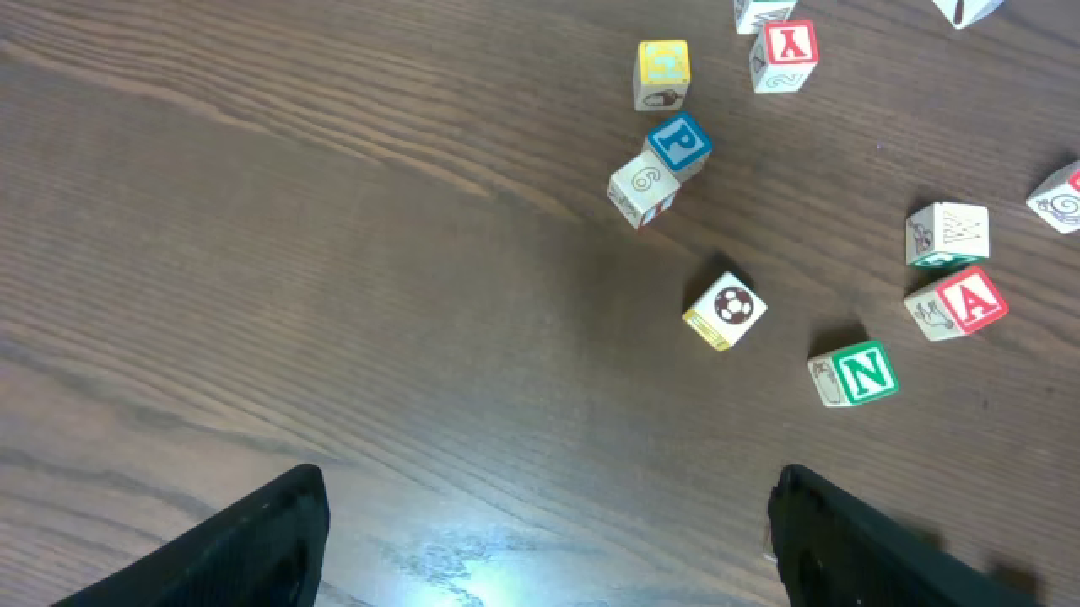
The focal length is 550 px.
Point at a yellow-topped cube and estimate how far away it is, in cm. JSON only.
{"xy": [662, 69], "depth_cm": 33.5}
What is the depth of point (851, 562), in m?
0.068
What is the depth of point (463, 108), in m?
0.369
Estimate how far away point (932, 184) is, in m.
0.345
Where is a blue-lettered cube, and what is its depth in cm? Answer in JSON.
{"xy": [680, 142], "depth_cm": 32.5}
